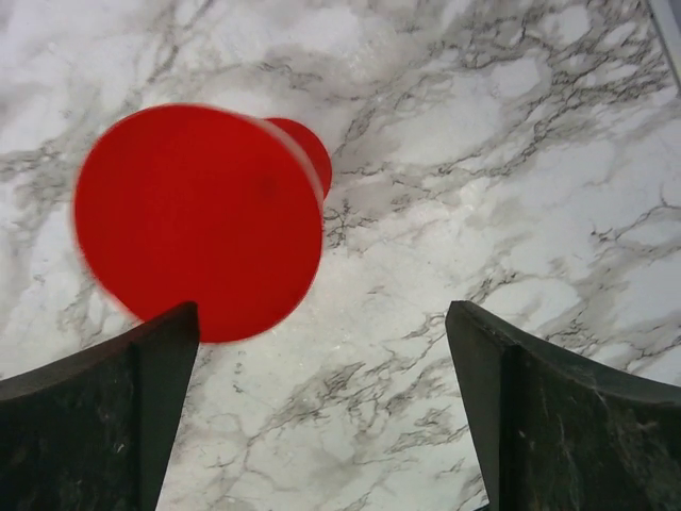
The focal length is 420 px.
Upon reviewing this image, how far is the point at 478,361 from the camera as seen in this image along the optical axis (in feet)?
0.39

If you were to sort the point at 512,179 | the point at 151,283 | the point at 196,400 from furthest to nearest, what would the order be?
the point at 196,400
the point at 512,179
the point at 151,283

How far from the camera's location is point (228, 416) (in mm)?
368

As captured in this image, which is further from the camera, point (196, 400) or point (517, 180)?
point (196, 400)

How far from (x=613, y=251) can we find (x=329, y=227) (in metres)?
0.22

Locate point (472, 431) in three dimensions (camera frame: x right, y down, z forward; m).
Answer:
(0.040, 0.053, 0.127)

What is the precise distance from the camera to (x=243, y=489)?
0.40 metres

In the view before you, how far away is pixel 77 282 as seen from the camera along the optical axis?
1.058ft

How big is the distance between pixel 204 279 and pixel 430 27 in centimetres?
21.9

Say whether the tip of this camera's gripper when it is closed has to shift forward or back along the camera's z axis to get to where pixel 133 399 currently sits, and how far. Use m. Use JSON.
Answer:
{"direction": "back", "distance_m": 0.049}

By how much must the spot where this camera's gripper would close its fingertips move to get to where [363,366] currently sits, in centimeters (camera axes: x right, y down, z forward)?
(2.4, 7.3, 20.2)

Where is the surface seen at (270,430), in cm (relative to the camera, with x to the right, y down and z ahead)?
(-6.4, 15.5, 37.3)

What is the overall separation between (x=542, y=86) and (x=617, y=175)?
8.7cm

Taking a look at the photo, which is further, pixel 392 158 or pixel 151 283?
pixel 392 158

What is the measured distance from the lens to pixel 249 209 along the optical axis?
139mm

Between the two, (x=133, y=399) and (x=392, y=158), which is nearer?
(x=133, y=399)

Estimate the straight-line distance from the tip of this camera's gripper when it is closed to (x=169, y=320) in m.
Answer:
0.05

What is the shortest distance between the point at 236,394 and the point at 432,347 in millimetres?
171

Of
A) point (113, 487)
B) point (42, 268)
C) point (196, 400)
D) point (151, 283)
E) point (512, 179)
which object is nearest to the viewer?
point (113, 487)

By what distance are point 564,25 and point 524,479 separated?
28.1 centimetres

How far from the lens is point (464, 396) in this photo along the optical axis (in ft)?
0.44

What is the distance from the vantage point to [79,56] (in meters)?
0.27

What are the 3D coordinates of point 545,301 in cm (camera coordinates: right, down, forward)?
(16.1, 3.5, 33.1)

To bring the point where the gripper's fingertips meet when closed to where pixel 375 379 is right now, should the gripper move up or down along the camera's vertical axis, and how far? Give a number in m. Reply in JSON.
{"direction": "down", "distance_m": 0.085}

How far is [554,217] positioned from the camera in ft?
1.01

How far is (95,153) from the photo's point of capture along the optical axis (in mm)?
129

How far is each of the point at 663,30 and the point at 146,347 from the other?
346mm
